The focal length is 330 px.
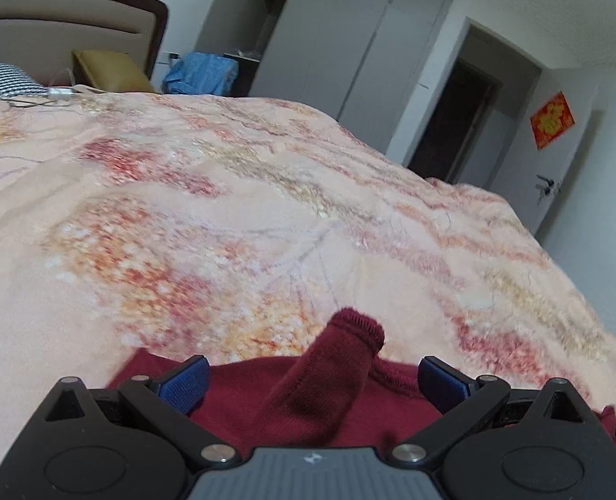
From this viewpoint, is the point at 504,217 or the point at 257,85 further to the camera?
the point at 257,85

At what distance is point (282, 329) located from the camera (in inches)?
8.34

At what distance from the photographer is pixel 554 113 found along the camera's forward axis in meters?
1.845

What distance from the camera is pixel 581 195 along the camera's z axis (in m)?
1.797

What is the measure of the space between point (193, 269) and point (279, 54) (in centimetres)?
286.9

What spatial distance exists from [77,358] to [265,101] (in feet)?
4.801

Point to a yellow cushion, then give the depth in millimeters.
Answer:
(108, 70), 1133 millimeters

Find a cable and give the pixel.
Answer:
(31, 105)

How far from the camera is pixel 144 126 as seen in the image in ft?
1.753

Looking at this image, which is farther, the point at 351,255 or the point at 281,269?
the point at 351,255

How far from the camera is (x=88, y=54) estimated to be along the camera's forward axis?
1052mm

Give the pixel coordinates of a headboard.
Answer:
[69,23]

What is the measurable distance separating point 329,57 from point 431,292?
2.683 meters

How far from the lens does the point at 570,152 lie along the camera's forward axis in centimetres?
162.9

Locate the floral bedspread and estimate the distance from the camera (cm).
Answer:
(222, 221), 31.0 cm

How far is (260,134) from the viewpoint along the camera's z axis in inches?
33.28

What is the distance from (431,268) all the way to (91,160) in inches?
18.38

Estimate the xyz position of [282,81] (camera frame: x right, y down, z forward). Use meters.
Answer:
(-0.230, -1.476, 2.584)

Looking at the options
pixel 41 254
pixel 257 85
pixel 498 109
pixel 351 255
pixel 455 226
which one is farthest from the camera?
pixel 498 109

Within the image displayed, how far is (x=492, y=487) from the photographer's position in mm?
40

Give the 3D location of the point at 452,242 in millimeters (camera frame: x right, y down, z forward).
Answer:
(279, -19, 591)

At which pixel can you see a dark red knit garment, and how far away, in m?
(323, 397), 0.121 m
